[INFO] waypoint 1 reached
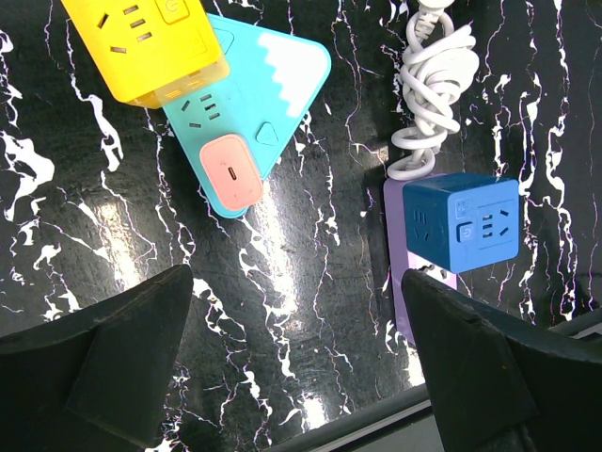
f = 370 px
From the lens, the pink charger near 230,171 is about 8.4 in away.
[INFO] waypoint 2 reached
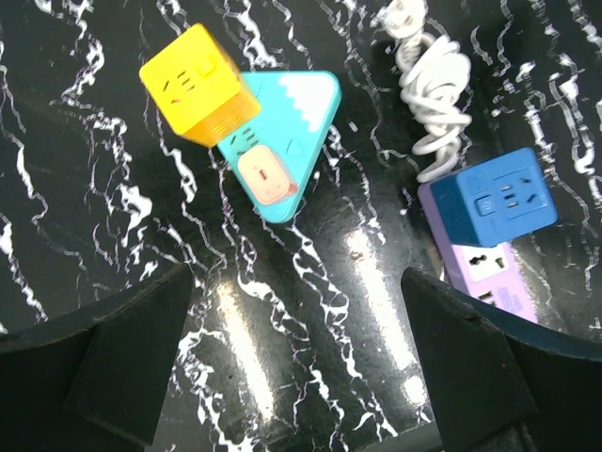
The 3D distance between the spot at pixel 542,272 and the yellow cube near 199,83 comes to 13.9 in.
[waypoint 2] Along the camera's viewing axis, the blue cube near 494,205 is 10.2 in out.
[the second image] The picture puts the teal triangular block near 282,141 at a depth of 12.3 in.
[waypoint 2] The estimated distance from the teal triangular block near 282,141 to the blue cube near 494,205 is 6.8 in.
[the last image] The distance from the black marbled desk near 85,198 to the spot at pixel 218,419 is 9.6 in.
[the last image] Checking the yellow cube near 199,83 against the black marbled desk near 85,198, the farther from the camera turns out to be the black marbled desk.
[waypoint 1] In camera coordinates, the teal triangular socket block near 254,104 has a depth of 9.6 in.
